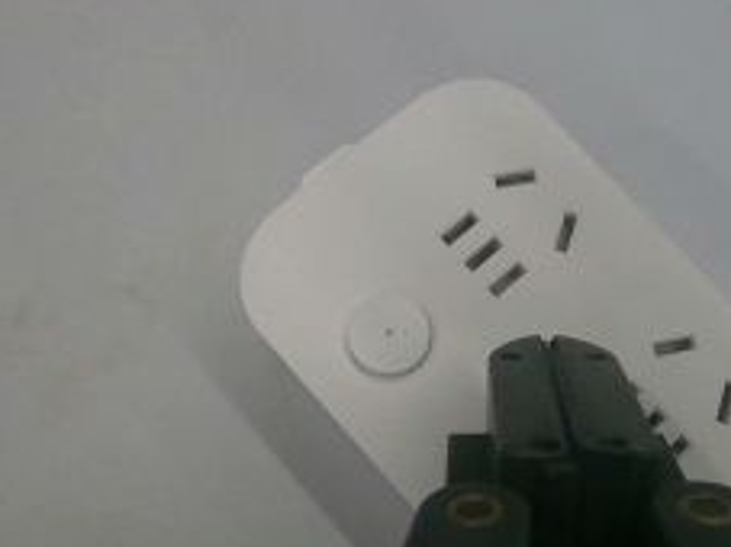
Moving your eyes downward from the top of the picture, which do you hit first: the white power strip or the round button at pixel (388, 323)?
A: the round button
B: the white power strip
B
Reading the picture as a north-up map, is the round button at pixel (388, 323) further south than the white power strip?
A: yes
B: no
A
